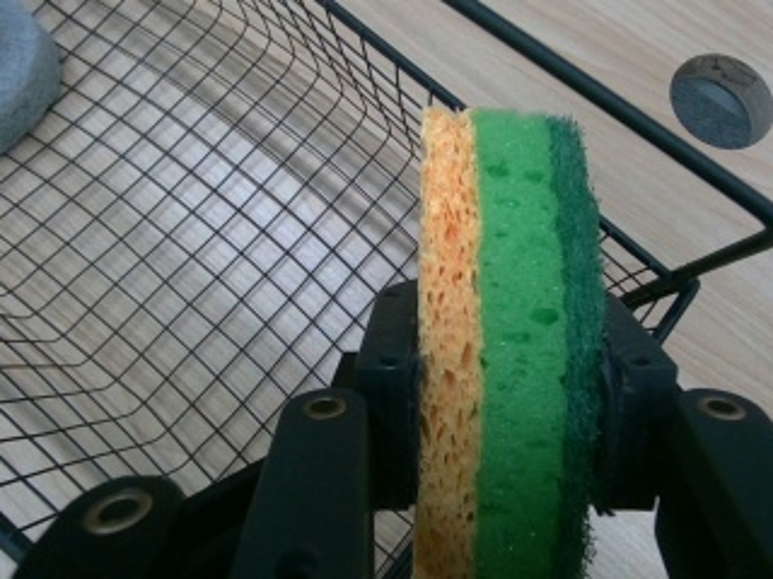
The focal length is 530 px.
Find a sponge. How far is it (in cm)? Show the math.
Position in the image: (510, 268)
Edge pixels: (420, 343), (599, 345)
Size in pixels = √((599 − 420)² + (345 − 343)²) = 179 px
Real size ≈ 2.6 cm
Distance from the camera = focal length × real size / size in pixels = 530 × 2.6 / 179 = 7.7 cm
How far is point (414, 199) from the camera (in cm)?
21.4
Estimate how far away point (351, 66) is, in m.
0.225
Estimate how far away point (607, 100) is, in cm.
9.4
